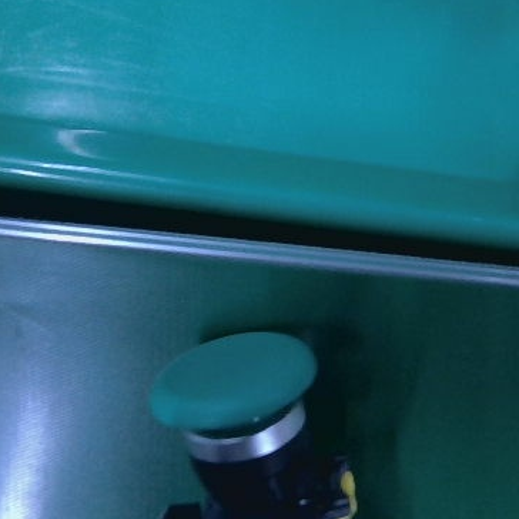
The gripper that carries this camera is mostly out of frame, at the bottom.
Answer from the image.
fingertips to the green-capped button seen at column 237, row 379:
2.0 in.
